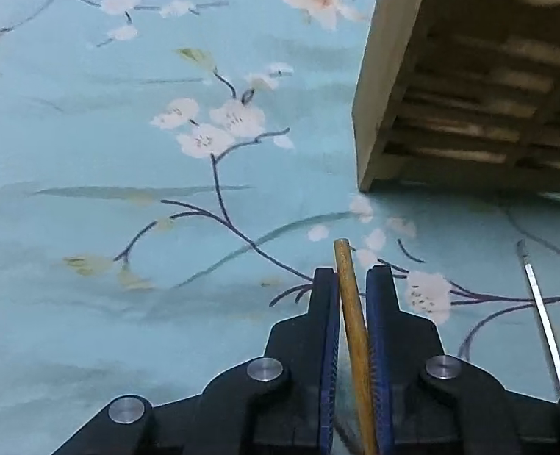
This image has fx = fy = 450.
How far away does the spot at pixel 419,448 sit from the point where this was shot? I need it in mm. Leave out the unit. 71
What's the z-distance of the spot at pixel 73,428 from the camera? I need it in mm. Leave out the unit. 150
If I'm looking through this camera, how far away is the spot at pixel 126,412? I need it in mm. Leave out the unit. 78
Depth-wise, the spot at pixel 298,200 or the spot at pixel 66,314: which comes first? spot at pixel 66,314
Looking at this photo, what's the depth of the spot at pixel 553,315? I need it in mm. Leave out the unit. 203
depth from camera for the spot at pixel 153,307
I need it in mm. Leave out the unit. 189
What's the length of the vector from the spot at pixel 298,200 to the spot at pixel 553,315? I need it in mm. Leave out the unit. 141
